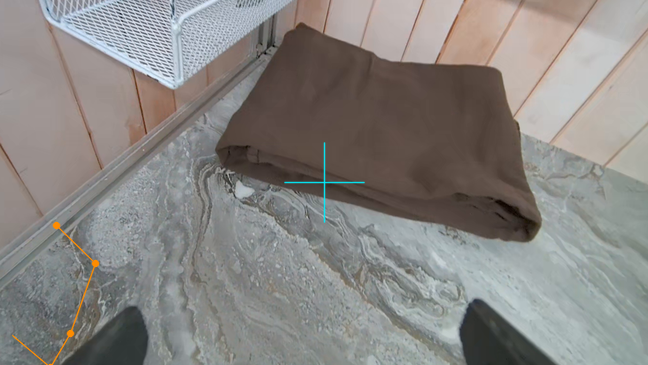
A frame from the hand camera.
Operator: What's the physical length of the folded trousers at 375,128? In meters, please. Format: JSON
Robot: {"value_m": 0.33}
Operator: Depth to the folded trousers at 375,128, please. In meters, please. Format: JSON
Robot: {"value_m": 0.40}
